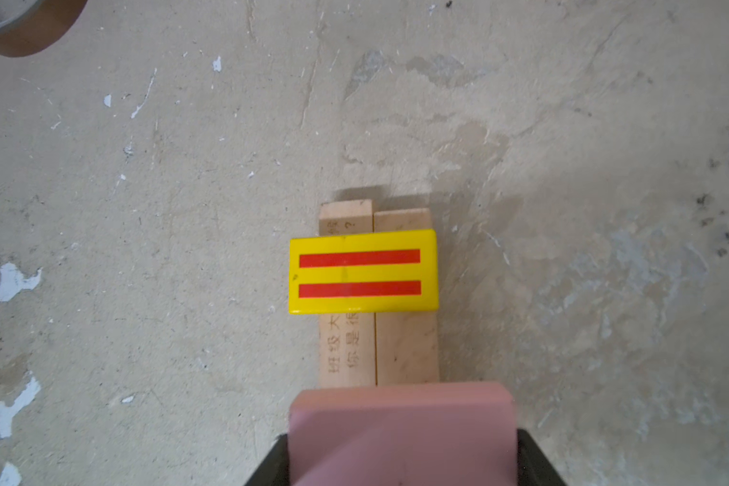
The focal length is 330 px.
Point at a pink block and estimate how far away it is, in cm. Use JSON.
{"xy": [402, 452], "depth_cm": 8.3}
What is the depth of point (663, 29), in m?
0.144
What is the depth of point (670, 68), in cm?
14.2
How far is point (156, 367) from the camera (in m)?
0.163
